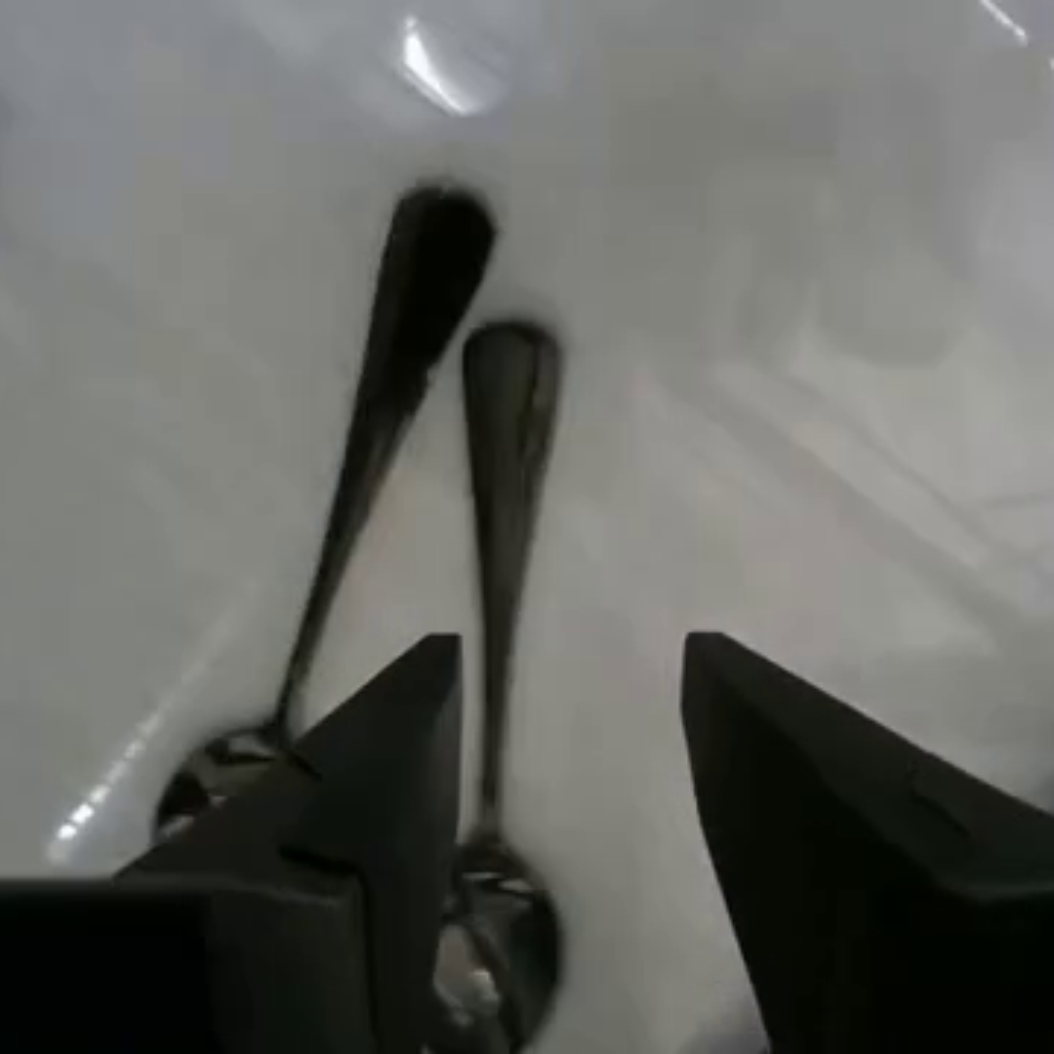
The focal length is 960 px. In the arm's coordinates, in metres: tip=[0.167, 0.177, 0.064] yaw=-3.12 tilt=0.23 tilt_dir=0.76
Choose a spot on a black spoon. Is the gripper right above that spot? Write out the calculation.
Black spoon: at (440, 238)
Going straight down, the gripper lands at: (636, 440)
Gap right in the picture ~ -0.034 m
Gap up in the picture ~ 0.034 m
Picture right, in the arm's axes = (cos(yaw), sin(yaw)) = (cos(-3.12), sin(-3.12)) = (-1.000, -0.022)
Picture up, in the arm's axes = (-sin(yaw), cos(yaw)) = (0.022, -1.000)
Move = gap right * picture right + gap up * picture up = -0.034 * (-1.000, -0.022) + 0.034 * (0.022, -1.000) = (0.035, -0.033) m
New position = tip + move = (0.167, 0.177) + (0.035, -0.033) = (0.202, 0.144) m
Length of the move = sqrt(0.035**2 + (-0.033)**2) = 0.048 m
Lined up (within 0.02 m)? 0.048 >= 0.02, so no
